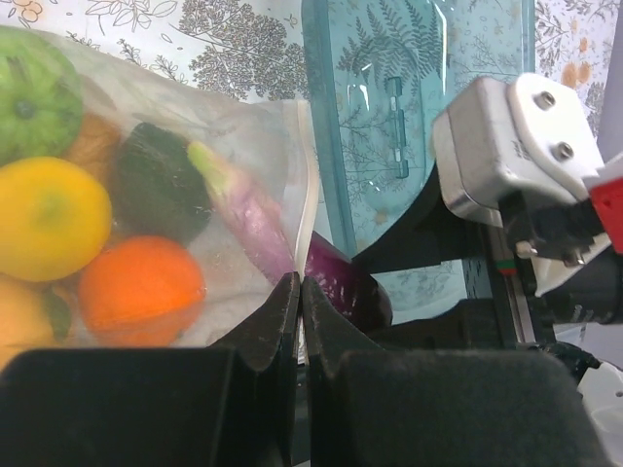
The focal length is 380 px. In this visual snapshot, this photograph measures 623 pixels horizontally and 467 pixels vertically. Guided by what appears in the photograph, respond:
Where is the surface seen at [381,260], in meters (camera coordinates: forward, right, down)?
(0.240, 0.049, 0.015)

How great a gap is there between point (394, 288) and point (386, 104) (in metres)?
0.207

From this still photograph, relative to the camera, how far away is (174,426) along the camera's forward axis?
0.030 m

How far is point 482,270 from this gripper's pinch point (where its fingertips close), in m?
0.085

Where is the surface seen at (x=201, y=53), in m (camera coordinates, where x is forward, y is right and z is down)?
(0.300, -0.081, -0.145)

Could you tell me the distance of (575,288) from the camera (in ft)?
0.535

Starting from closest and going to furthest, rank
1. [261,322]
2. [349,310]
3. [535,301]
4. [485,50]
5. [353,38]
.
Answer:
[261,322] < [535,301] < [349,310] < [353,38] < [485,50]

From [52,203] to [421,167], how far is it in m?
0.362

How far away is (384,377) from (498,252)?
0.478 feet

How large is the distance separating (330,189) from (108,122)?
20.3 centimetres

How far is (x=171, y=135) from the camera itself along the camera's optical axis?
0.980 feet

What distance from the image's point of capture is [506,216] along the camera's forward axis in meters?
0.107

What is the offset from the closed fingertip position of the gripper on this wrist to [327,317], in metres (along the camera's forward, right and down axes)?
(-0.051, 0.007, 0.003)

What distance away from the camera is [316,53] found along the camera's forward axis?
34.8 centimetres

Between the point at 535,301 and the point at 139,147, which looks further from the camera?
the point at 139,147

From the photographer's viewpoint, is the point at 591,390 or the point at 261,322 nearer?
the point at 261,322

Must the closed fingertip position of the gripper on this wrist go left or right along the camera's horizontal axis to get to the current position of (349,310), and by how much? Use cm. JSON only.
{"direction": "right", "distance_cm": 2.9}

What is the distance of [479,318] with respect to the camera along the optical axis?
154 mm

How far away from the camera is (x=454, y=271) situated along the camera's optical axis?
1.639 ft

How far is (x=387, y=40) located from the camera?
38.4 cm

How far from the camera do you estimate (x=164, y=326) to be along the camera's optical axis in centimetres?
24.9

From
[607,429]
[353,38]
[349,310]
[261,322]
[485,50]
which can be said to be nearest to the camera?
[261,322]

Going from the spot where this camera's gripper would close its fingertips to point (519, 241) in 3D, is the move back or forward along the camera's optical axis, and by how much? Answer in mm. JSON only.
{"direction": "back", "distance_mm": 39}

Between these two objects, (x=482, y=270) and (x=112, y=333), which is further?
(x=112, y=333)

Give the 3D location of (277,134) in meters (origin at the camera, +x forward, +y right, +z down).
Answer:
(0.341, -0.023, -0.092)

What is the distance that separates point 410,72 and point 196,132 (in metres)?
0.240

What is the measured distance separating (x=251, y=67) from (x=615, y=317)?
298 mm
